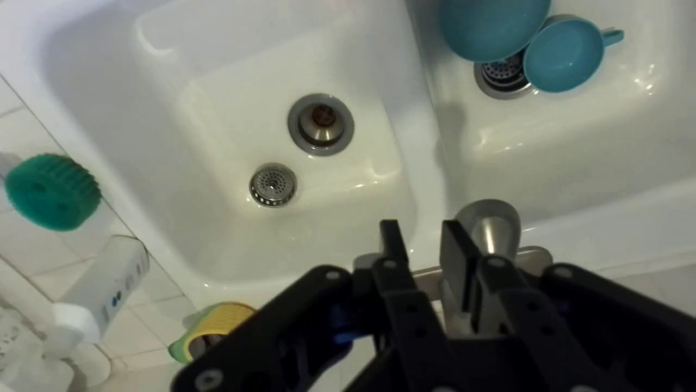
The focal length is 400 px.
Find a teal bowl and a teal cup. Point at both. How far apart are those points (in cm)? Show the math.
Teal bowl: at (492, 24), depth ≈ 53.9 cm
Teal cup: at (565, 55), depth ≈ 57.4 cm
Difference across the image ≈ 12.2 cm
Depth difference = 57.4 - 53.9 = 3.5 cm
Distance = sqrt(difference across the image^2 + depth difference^2) = sqrt(12.2^2 + 3.5^2) = 12.7 cm
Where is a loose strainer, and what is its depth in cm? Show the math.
Location: (274, 184)
Edge pixels: (253, 175), (293, 195)
Size in the image = sqrt((293 - 253)^2 + (195 - 175)^2) = 45 px
True size ≈ 8.0 cm
Depth = focal length * true size / size in the image = 400 * 8.0 / 45 = 71.1 cm
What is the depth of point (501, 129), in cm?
67.1
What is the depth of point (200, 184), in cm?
68.9
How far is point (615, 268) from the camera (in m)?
0.558
